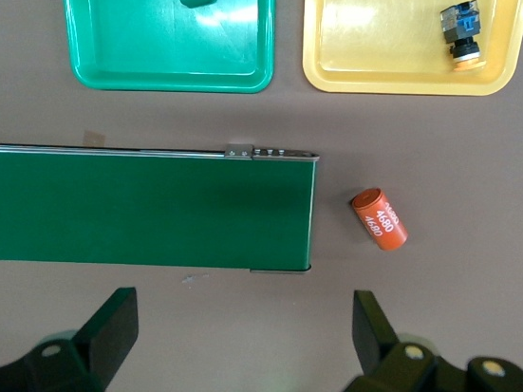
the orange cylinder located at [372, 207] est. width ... 4.5 centimetres.
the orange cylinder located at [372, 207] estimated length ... 9.0 centimetres.
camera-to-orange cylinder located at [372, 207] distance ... 49.4 centimetres.
